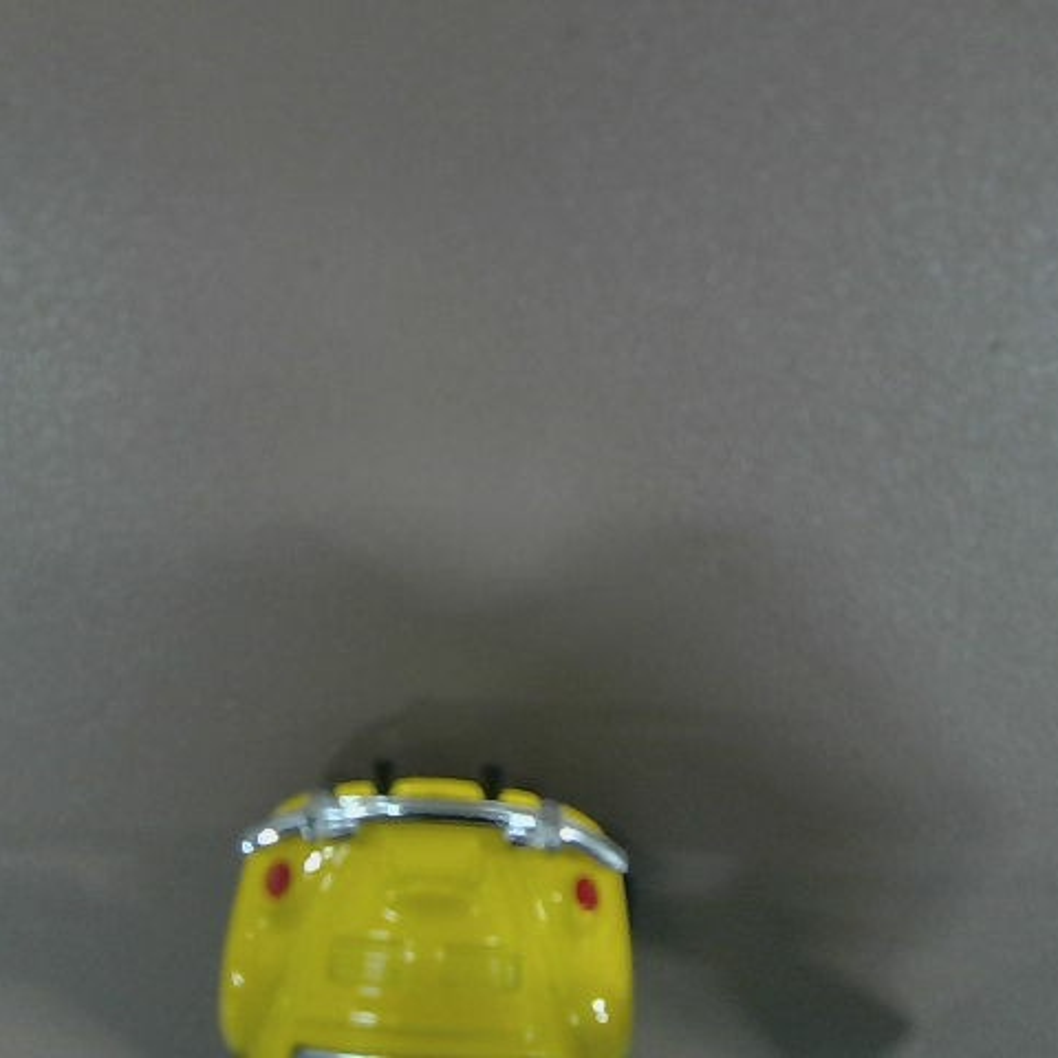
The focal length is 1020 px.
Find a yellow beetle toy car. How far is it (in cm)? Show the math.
Pixel: (419, 915)
Endpoints: (232, 918), (627, 918)
Span in pixels = 627 − 232 = 395 px
True span ≈ 4.3 cm
Distance = focal length × true span / span in pixels = 1020 × 4.3 / 395 = 11.1 cm
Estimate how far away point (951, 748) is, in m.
0.119
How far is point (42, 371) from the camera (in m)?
0.102
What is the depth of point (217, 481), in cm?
10.7
